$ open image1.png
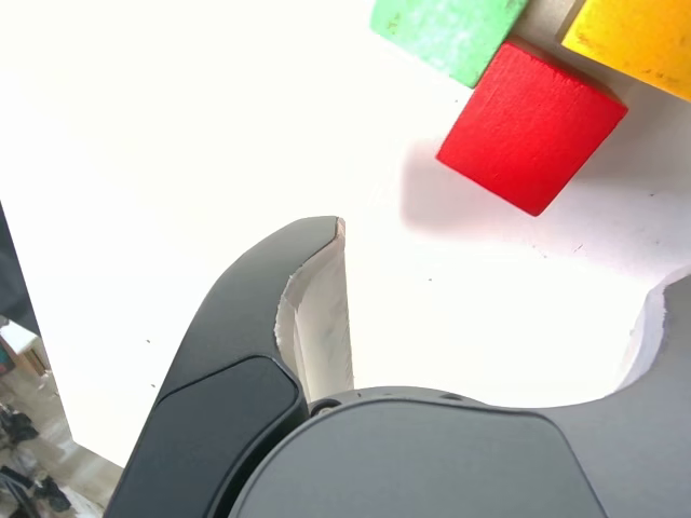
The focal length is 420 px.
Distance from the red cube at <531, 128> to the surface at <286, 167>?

about 120 mm

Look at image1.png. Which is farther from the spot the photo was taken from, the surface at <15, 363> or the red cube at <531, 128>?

the surface at <15, 363>

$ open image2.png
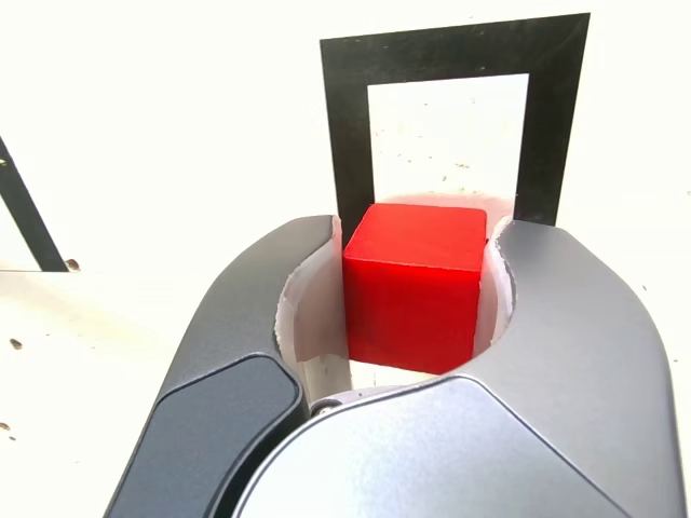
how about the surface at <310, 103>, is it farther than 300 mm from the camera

nope

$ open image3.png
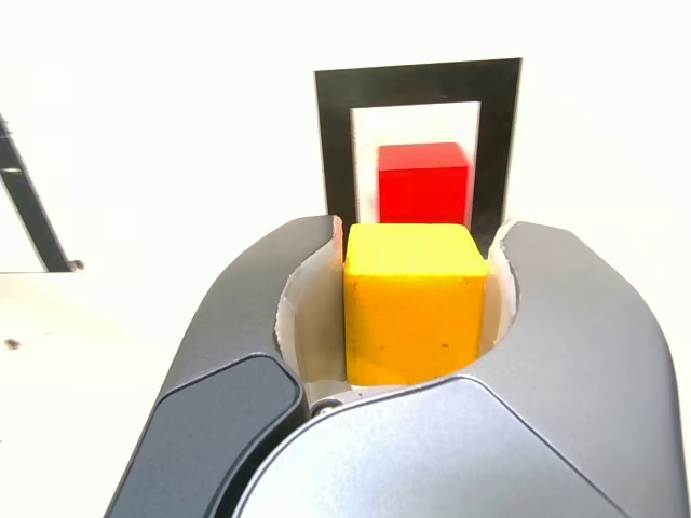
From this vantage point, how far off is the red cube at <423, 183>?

about 185 mm

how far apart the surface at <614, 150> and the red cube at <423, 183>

about 107 mm

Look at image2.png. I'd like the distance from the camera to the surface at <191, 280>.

about 239 mm

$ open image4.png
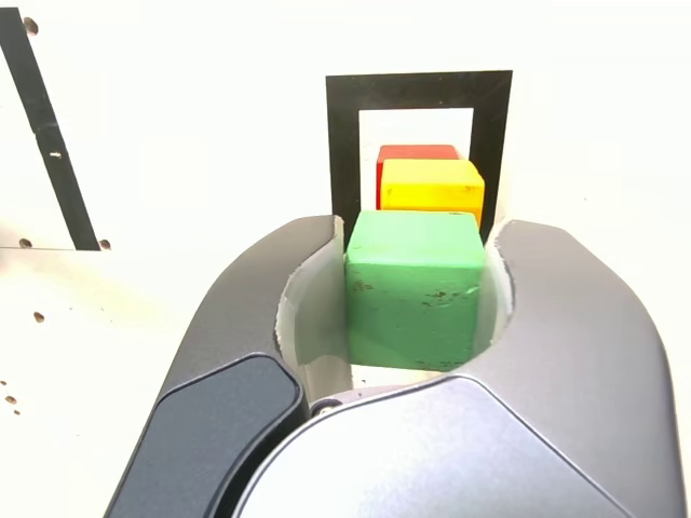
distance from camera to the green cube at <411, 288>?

about 113 mm

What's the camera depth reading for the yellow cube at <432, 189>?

about 168 mm

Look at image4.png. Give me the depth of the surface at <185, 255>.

about 292 mm

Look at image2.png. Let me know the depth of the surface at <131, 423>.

about 322 mm

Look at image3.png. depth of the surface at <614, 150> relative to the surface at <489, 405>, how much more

about 153 mm

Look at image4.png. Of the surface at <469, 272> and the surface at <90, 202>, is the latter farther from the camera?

yep

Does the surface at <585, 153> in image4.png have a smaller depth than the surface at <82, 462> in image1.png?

yep

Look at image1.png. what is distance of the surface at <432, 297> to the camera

about 219 mm

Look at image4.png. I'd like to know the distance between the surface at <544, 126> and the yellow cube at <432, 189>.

about 103 mm

